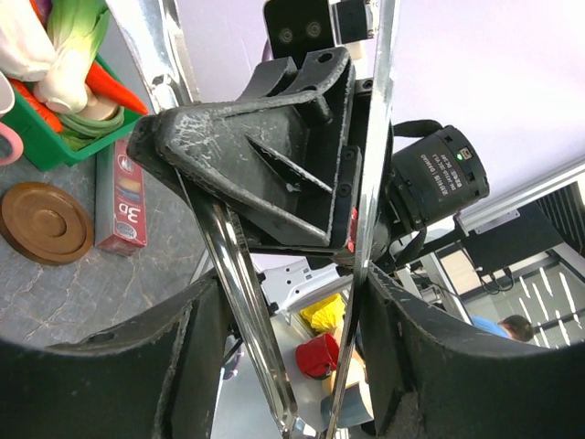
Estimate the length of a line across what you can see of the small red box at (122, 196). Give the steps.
Real span ≈ 6.6 cm
Edge pixels: (96, 196), (143, 196)
Span in pixels = 143 - 96 = 47 px
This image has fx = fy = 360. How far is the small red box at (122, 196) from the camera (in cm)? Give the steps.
Distance from the camera = focal length * real span / span in pixels = 360 * 6.6 / 47 = 50.6 cm
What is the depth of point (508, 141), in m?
0.746
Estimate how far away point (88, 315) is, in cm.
42.5
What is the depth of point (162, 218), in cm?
65.3
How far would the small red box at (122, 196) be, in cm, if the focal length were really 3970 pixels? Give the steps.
Distance from the camera = focal length * real span / span in pixels = 3970 * 6.6 / 47 = 557.5 cm
